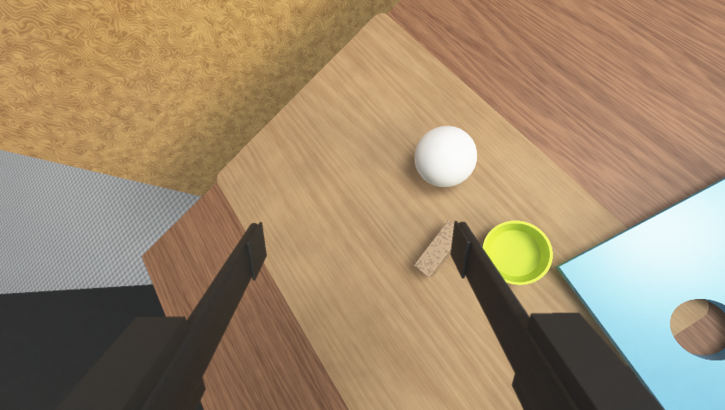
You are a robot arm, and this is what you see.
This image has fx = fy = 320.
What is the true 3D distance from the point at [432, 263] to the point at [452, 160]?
10.9 centimeters.
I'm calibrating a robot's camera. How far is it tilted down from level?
67°.
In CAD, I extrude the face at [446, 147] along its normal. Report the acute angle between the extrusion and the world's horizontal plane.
81°.
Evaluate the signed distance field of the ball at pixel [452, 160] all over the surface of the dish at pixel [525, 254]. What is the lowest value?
5.8 centimeters.
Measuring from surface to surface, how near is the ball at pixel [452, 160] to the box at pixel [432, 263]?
3.7 centimeters.
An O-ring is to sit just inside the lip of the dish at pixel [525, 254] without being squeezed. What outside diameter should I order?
5.8 centimeters.
